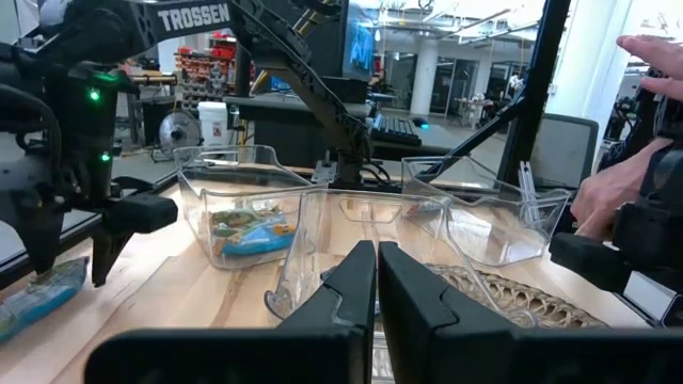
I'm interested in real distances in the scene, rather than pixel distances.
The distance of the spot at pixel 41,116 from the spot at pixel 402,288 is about 343 mm.
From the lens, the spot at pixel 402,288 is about 74 mm away.
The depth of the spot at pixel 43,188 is 297 mm.
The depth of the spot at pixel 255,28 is 491 mm.
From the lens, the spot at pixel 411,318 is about 68 mm away.
